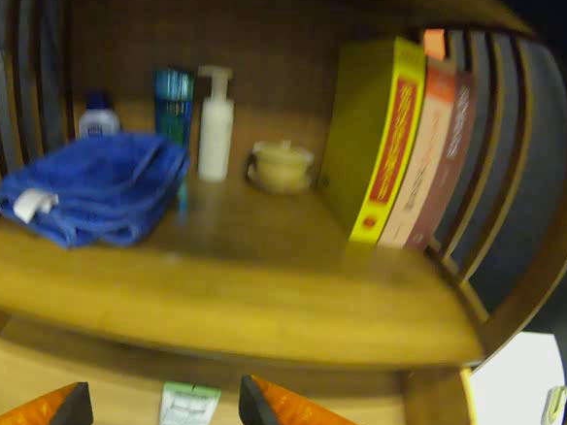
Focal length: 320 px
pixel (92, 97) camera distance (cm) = 38
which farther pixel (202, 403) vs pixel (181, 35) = pixel (181, 35)
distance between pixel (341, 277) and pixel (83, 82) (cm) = 48
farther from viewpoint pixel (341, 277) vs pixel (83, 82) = pixel (83, 82)
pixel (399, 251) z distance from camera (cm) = 39
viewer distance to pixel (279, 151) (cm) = 44
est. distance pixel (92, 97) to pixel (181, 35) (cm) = 17
